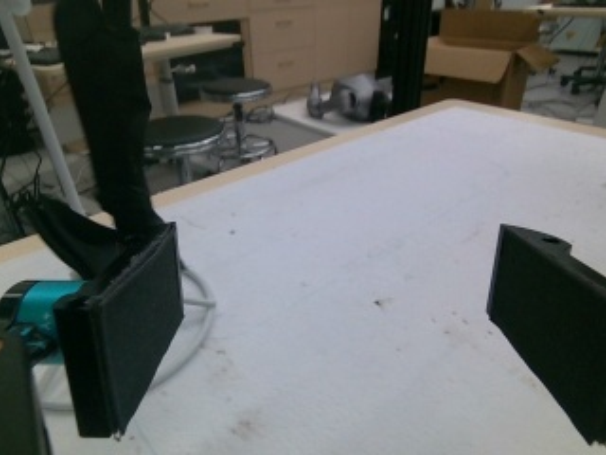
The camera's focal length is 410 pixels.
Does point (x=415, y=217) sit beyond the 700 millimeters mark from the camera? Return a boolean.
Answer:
False
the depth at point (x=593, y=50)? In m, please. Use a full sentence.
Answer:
From the lens, point (x=593, y=50) is about 4.473 meters away.
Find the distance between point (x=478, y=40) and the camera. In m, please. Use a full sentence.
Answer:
Point (x=478, y=40) lies at roughly 2.134 meters from the camera.
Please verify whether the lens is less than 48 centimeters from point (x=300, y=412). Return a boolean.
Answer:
True
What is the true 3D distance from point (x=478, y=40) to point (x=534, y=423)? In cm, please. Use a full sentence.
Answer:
A straight line from point (x=478, y=40) to point (x=534, y=423) would be 233.3 centimeters long.
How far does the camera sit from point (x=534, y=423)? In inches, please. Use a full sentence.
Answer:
Point (x=534, y=423) appears at a camera distance of 8.6 inches.
